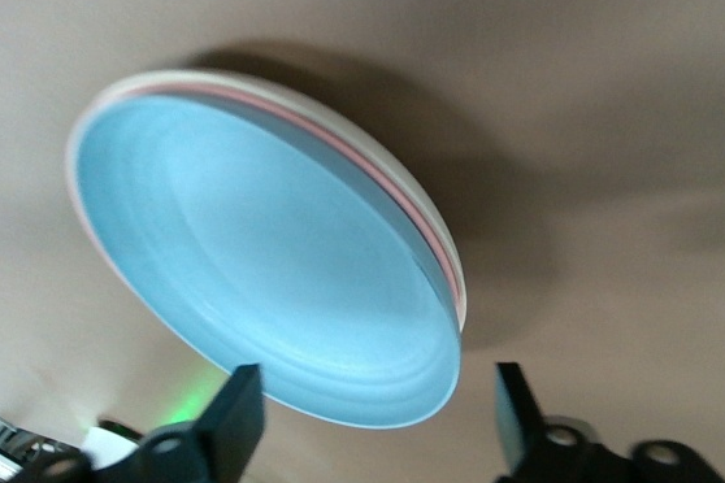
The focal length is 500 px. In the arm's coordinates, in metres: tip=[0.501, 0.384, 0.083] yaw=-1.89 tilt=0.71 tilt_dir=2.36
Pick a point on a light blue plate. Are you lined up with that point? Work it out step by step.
Light blue plate: pixel (270, 252)
Spot straight below the gripper: (452, 213)
Offset right in the picture ≈ -0.087 m
Offset up in the picture ≈ -0.036 m
Picture right, in the arm's axes = (cos(yaw), sin(yaw)) = (cos(-1.89), sin(-1.89)) = (-0.314, -0.949)
Picture up, in the arm's axes = (-sin(yaw), cos(yaw)) = (0.949, -0.314)
Move = offset right × picture right + offset up × picture up = -0.087 × (-0.314, -0.949) + (-0.036) × (0.949, -0.314) = (-0.007, 0.094) m
New position = tip + move = (0.501, 0.384) + (-0.007, 0.094) = (0.494, 0.478) m
Distance to move = √((-0.007)² + 0.094²) = 0.094 m
Lined up (within 0.02 m)? 0.094 ≥ 0.02, so no
